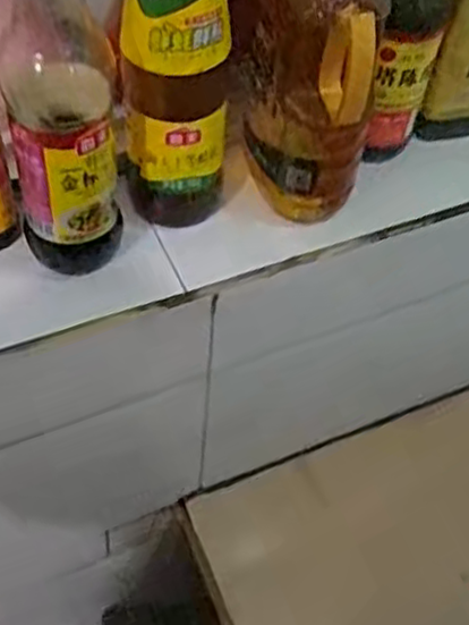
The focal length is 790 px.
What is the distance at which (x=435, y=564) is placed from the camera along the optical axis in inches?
31.65

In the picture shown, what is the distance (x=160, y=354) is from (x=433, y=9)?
0.991 feet

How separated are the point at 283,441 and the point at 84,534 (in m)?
0.213

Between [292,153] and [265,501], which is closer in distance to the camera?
[292,153]

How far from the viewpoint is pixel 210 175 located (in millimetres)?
530

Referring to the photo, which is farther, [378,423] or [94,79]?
[378,423]

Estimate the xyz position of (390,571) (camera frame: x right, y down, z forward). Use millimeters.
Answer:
(155, 256, 806)

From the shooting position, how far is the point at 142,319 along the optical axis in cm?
53.3

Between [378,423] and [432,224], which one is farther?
[378,423]

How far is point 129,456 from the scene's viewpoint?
69.7cm

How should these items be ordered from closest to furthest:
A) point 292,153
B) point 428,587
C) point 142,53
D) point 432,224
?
point 142,53 → point 292,153 → point 432,224 → point 428,587

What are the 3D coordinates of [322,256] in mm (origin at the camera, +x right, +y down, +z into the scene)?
(63, -40, 566)

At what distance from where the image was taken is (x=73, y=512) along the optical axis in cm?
73.8

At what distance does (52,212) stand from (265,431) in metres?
0.366

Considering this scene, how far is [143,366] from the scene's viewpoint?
0.582 meters

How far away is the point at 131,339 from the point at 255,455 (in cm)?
29.8

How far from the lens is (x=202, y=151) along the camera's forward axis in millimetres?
507

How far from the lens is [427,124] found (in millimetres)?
613

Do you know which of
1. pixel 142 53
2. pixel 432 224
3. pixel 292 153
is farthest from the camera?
pixel 432 224

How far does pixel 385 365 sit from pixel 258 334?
0.654 feet

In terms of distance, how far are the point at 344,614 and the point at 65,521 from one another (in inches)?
11.46

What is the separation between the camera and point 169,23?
42.4cm

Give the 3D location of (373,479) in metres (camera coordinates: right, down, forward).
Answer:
(0.142, 0.170, 0.826)
